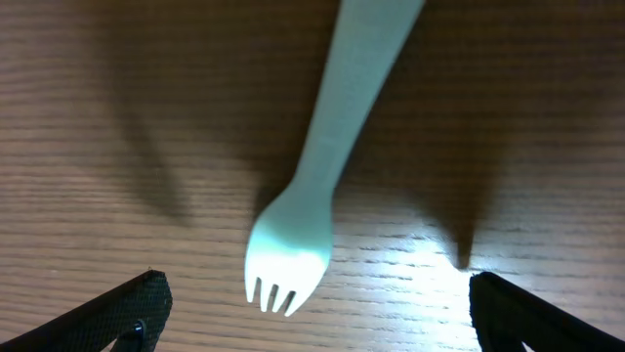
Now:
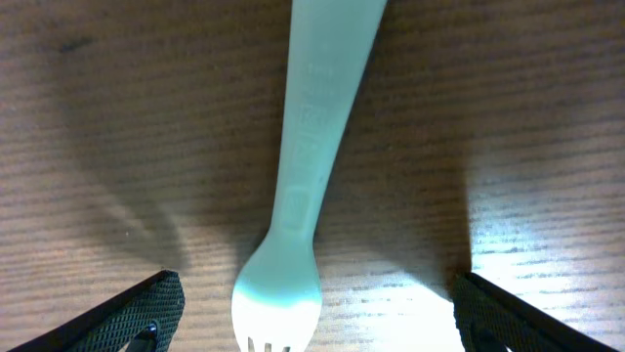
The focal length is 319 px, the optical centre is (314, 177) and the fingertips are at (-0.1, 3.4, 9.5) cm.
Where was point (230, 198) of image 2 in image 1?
[260, 145]
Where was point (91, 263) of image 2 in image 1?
[118, 194]
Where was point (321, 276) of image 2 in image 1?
[334, 232]
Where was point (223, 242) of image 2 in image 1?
[245, 188]
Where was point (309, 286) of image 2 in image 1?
[322, 239]
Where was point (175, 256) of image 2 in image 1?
[198, 197]
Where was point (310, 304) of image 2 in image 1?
[318, 258]
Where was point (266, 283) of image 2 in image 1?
[281, 231]
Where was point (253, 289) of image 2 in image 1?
[268, 237]
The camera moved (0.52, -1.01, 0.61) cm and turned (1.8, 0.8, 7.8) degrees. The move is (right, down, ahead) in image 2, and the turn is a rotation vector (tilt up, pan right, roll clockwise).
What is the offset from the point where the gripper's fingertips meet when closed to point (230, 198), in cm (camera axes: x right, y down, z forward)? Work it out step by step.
In image 1: (260, 145)
Lens distortion: small
Without the rotation = (260, 145) rotated by (-1.8, -0.8, -7.8) degrees = (252, 163)
Shift in y = 163 - 198 = -35 px
Pixels from centre = 163 - 177 = -14 px
Depth = (focal length · move down - pixels from centre · move ahead) / shift = (319 · (-1.01) - (-14) · 0.61) / (-35) = (-322.19 - (-8.54)) / (-35) = -313.65 / (-35) = 9.0 cm
Right of the camera = (x - centre x) · depth / focal length = (230 - 314) · 9.0 / 319 = -2.4 cm
Down from the camera = (y - centre y) · depth / focal length = (198 - 177) · 9.0 / 319 = 0.6 cm
Offset = (right, down, depth) - fingertips = (-2.4, 0.6, 9.0) - (-0.1, 3.4, 9.5) = (-2.3, -2.8, -0.5) cm
Between the fingers? no
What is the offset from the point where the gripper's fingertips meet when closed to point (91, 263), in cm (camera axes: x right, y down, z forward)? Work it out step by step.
In image 1: (118, 194)
Lens distortion: small
Without the rotation = (118, 194) rotated by (-1.8, -0.8, -7.8) degrees = (116, 231)
Shift in y = 231 - 263 = -32 px
Pixels from centre = 231 - 177 = 54 px
Depth = (focal length · move down - pixels from centre · move ahead) / shift = (319 · (-1.01) - 54 · 0.61) / (-32) = (-322.19 - 32.94) / (-32) = -355.13 / (-32) = 11.1 cm
Right of the camera ≈ -7.9 cm
Down from the camera ≈ 3.1 cm
Offset = (right, down, depth) - fingertips = (-7.9, 3.1, 11.1) - (-0.1, 3.4, 9.5) = (-7.8, -0.3, 1.6) cm
Between the fingers? no
